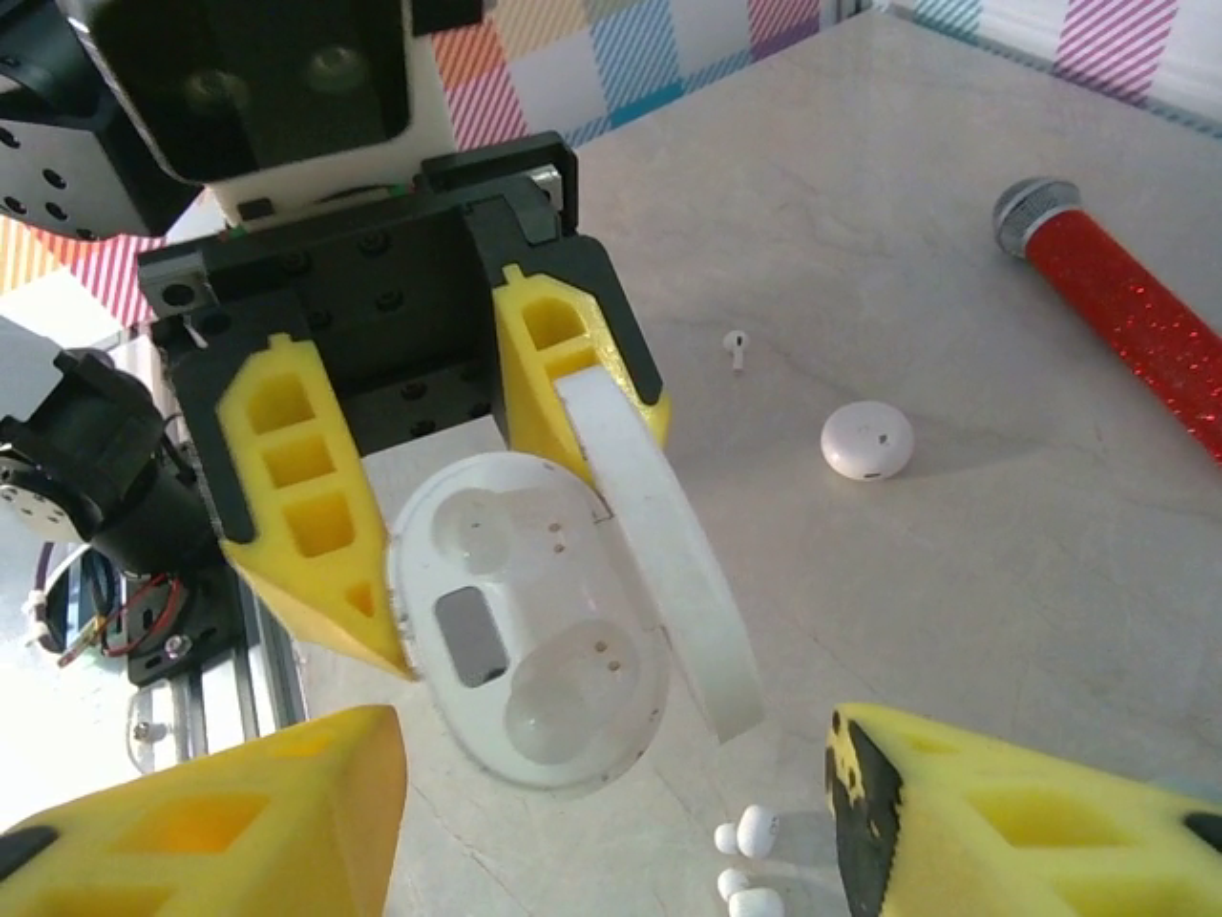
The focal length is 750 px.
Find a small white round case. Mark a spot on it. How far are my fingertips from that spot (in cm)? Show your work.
Where the fingertips would meet: at (614, 744), depth ≈ 9.3 cm
Small white round case: at (867, 442), depth ≈ 40.6 cm
Ahead = object depth - fingertip depth = 40.6 - 9.3 = 31.3 cm
Right of the fingertips ≈ 14.3 cm
Down from the fingertips ≈ -4.5 cm
Straight-line distance = sqrt(ahead^2 + right^2 + down^2) = sqrt(31.3^2 + 14.3^2 + (-4.5)^2) = 34.7 cm
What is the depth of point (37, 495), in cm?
39.7
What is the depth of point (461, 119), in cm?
71.8
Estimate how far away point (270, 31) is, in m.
0.10
